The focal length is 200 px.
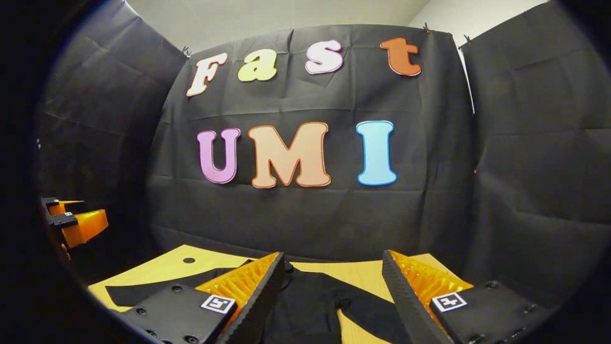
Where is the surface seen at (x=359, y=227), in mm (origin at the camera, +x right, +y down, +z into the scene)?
(216, 253, 782)

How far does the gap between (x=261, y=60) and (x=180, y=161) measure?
76.0 centimetres

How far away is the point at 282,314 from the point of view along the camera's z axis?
382 mm

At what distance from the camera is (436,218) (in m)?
0.70

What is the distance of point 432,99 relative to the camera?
0.71m

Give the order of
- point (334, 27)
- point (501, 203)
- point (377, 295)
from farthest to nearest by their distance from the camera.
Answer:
point (334, 27) > point (501, 203) > point (377, 295)

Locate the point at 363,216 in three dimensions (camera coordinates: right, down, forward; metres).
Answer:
(0.232, 0.200, 0.780)

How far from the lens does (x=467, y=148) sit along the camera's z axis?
0.67 m

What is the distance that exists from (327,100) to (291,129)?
0.22 metres

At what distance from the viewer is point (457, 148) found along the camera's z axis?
2.250 feet

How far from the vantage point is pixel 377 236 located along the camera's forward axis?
2.486 feet

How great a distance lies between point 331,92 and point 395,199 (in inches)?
22.92

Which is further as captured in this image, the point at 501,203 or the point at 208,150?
the point at 208,150

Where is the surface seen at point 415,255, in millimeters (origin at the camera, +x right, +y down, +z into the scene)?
(451, 399, 699)

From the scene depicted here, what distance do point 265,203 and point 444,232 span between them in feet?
2.60

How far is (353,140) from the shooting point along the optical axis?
0.81m

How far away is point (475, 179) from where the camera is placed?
2.258 ft

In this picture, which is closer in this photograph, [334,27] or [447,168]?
[447,168]

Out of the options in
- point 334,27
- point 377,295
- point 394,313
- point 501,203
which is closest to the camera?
point 394,313

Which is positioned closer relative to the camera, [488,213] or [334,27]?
[488,213]

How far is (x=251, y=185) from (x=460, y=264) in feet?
3.53

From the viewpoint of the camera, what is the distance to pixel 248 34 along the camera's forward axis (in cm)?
108.3

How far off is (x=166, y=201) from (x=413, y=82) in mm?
1505
